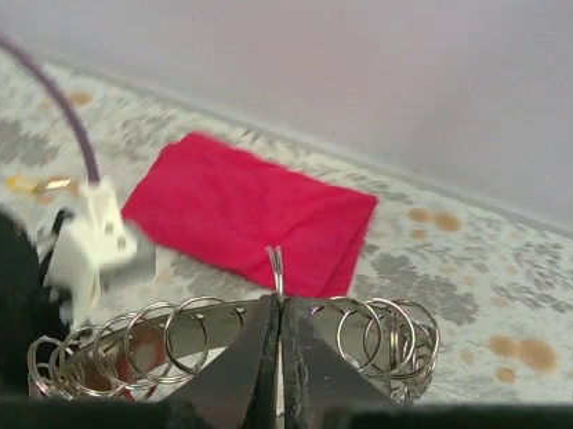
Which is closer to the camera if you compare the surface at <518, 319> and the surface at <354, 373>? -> the surface at <354, 373>
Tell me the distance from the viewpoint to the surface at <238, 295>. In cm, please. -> around 63.6 centimetres
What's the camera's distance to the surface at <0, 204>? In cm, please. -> around 69.8 centimetres
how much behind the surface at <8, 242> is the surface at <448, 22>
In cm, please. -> around 40.3 centimetres
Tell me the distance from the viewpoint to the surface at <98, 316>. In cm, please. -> around 59.5 centimetres
